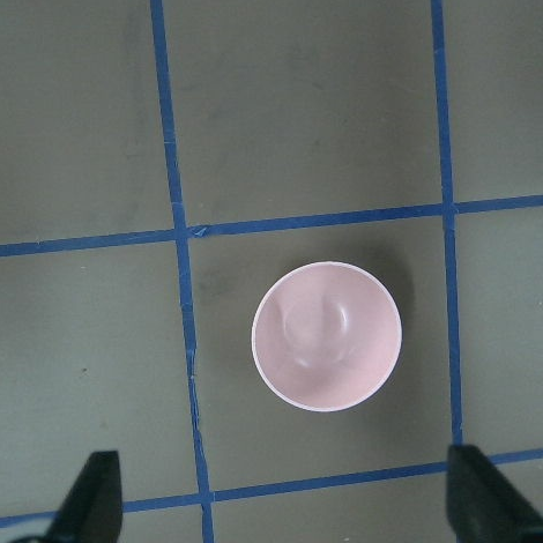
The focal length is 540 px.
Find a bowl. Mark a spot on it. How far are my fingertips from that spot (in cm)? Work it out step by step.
Where the fingertips would meet: at (280, 460), depth ≈ 16.0 cm
Bowl: at (326, 334), depth ≈ 46.8 cm
Ahead = object depth - fingertip depth = 46.8 - 16.0 = 30.8 cm
Right of the fingertips ≈ 6.4 cm
Down from the fingertips ≈ 0.1 cm
Distance = √(ahead² + right² + down²) = √(30.8² + 6.4² + 0.1²) = 31.5 cm
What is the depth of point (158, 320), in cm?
45.9
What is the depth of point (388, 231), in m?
0.467
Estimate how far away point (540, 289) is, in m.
0.485
